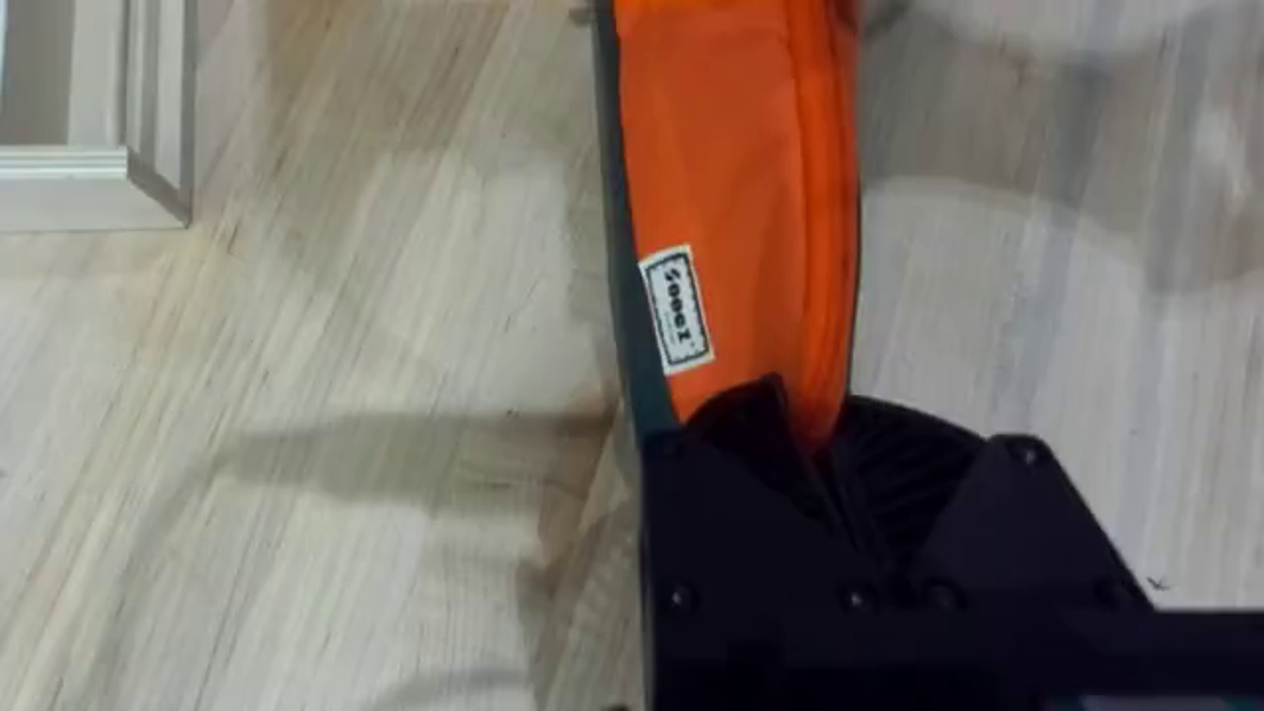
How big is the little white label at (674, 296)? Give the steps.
Real span ≈ 3.6 cm
Opposite edges: (664, 252), (691, 367)
Span in the image = √((691 - 664)² + (367 - 252)²) = 118 px
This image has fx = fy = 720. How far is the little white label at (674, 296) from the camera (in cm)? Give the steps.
Distance from the camera = focal length · real span / span in the image = 720 · 3.6 / 118 = 22.0 cm
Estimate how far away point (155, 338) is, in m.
0.243
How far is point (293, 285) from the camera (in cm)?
25.3
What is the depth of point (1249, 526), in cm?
29.1
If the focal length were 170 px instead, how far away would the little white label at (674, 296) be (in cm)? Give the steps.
Distance from the camera = focal length · real span / span in the image = 170 · 3.6 / 118 = 5.2 cm
